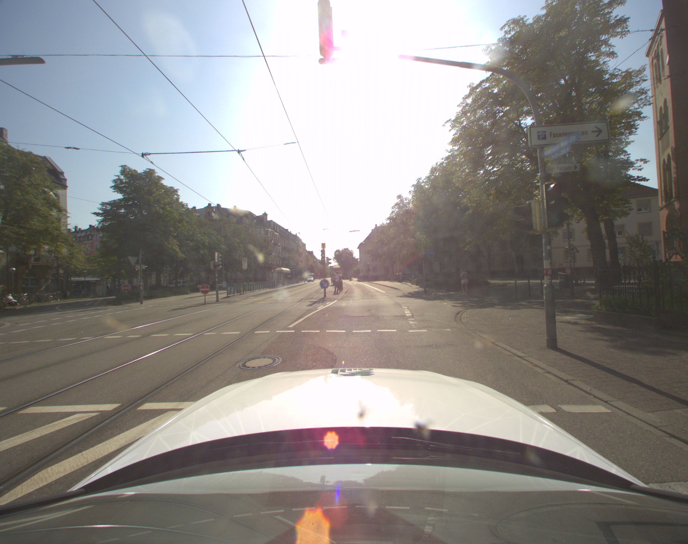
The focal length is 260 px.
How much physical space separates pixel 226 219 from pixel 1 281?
26.5 metres

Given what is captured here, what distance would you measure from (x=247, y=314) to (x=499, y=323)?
30.8ft

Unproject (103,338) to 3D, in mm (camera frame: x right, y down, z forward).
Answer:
(-6908, 1892, 7242)

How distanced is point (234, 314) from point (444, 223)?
18.2m

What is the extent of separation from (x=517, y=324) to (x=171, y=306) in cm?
1874

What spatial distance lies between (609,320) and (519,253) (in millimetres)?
39252

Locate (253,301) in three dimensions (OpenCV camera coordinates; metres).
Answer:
(-6.60, 2.08, 17.76)

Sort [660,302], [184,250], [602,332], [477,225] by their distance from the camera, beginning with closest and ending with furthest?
[602,332] < [660,302] < [477,225] < [184,250]

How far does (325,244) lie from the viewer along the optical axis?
1819cm

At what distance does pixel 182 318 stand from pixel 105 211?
20208mm

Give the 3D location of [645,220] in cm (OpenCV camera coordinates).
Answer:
(3937, -652, 3411)

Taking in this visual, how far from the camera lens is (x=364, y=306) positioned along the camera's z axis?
12.3m

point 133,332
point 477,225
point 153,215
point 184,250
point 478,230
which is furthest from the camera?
point 184,250

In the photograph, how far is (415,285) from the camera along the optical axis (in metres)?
27.2

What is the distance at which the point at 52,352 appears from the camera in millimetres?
5948

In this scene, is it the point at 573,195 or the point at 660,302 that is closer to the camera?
the point at 660,302

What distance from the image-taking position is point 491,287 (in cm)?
2168

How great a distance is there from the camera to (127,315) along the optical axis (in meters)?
12.8

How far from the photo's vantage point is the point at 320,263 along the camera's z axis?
705 inches

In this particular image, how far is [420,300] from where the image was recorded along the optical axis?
45.9 ft

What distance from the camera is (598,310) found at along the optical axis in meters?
6.31

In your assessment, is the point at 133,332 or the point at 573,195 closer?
the point at 133,332

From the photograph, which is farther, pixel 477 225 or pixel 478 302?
pixel 477 225
